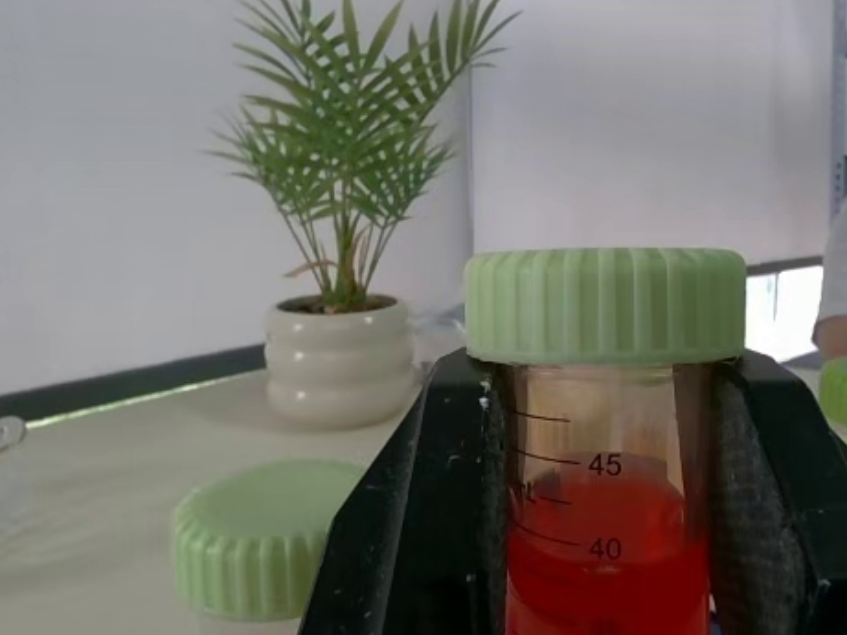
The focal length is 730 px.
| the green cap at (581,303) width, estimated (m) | 0.011 |
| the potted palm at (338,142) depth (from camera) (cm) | 44.9 |
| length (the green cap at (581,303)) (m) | 0.031 |
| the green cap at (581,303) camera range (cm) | 7.4 |
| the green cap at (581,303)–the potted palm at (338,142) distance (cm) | 40.7 |
